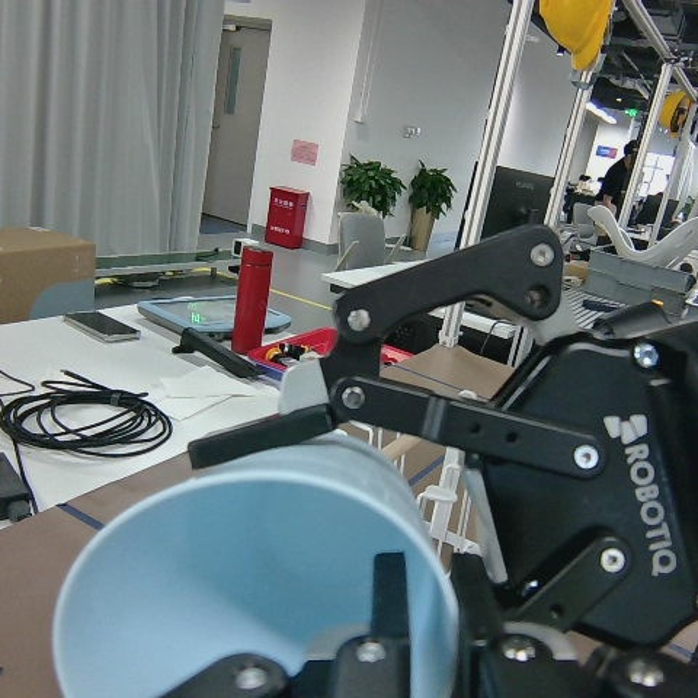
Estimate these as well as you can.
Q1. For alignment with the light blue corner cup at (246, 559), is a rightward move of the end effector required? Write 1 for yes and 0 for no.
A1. 0

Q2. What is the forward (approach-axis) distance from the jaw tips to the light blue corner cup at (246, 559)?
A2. roughly 4.1 cm

